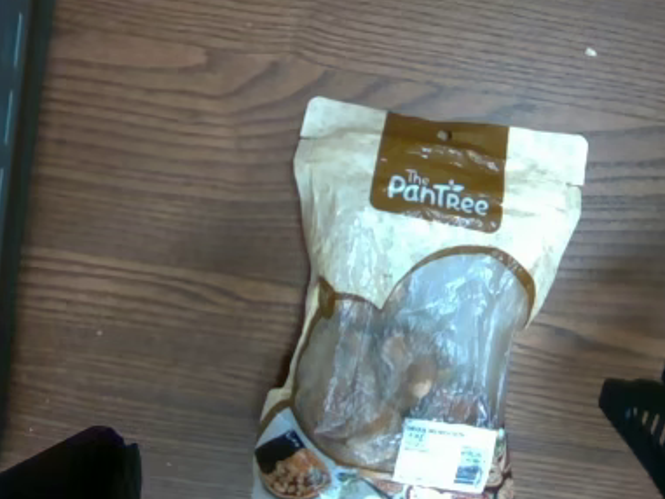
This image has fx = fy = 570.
[request] If the photo were a map with north at the top, would the white barcode label at column 445, row 452 be south of the packet at column 442, row 199?
A: yes B: no
[reply] A
[request] If you had to point to where the white barcode label at column 445, row 452 is, would you point left or right of centre?
A: left B: right
[reply] B
[request] Suppose a toy car drives from the white barcode label at column 445, row 452 straight to the photo's right side. Does it have to cross the middle of the photo?
A: yes B: no
[reply] B
